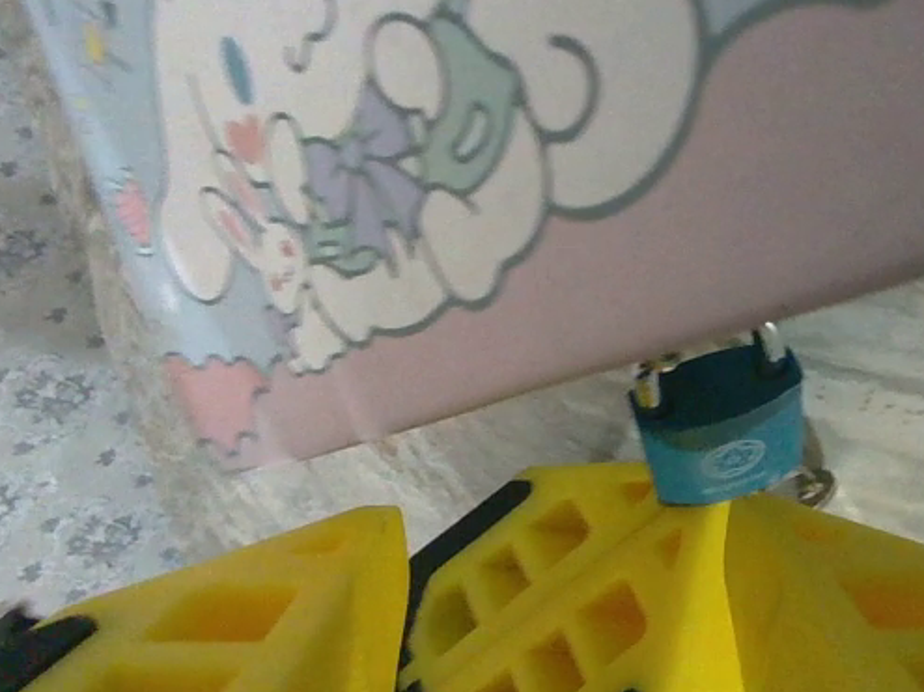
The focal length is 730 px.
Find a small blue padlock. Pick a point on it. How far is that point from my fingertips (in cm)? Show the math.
Where the fingertips would meet: at (567, 537), depth ≈ 9.3 cm
Small blue padlock: at (719, 418), depth ≈ 10.3 cm
Forward = object depth - fingertip depth = 10.3 - 9.3 = 1.0 cm
Right of the fingertips ≈ 2.2 cm
Down from the fingertips ≈ -1.3 cm
Total distance = √(forward² + right² + down²) = √(1.0² + 2.2² + (-1.3)²) = 2.7 cm
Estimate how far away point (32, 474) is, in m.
0.528
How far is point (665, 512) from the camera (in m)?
0.120
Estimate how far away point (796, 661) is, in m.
0.069
